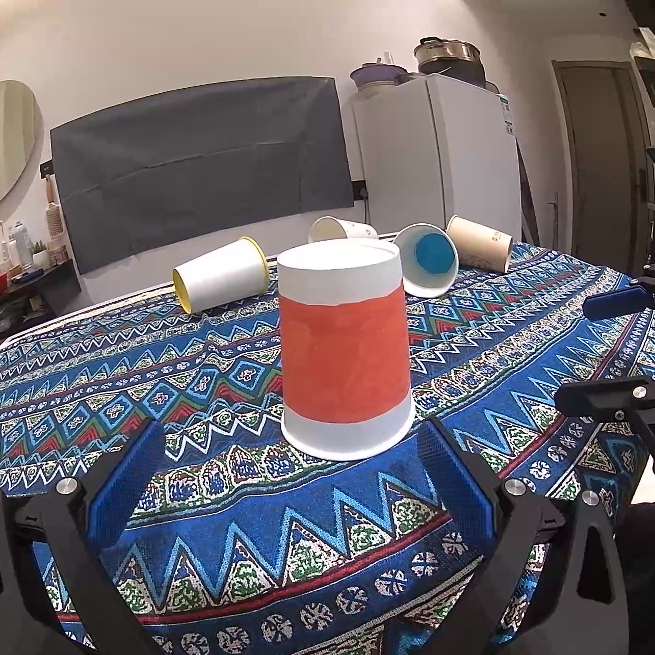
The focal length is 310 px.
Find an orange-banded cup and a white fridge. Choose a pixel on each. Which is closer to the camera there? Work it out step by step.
Orange-banded cup: pixel (342, 307), depth: about 11.4 cm
White fridge: pixel (436, 139), depth: about 78.2 cm
Depths: 11.4 < 78.2
Answer: orange-banded cup
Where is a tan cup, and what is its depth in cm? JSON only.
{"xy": [484, 247], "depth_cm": 33.1}
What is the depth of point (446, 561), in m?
0.081
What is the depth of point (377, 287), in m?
0.112
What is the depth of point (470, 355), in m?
0.195
